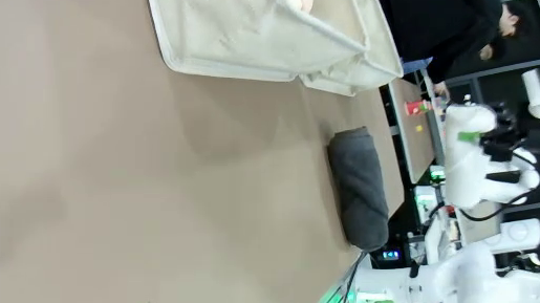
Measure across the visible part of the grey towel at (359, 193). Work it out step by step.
Real size ≈ 21.0 cm
Edges: (346, 130), (372, 250)
Size in pixels = √((372 − 346)² + (250 − 130)²) = 123 px
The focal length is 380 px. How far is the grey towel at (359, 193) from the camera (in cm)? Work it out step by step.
Distance = focal length × real size / size in pixels = 380 × 21.0 / 123 = 64.9 cm
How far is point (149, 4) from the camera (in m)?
0.332
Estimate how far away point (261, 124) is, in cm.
47.3
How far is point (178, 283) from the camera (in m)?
0.316
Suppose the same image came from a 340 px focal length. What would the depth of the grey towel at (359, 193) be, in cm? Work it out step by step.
Distance = focal length × real size / size in pixels = 340 × 21.0 / 123 = 58.0 cm
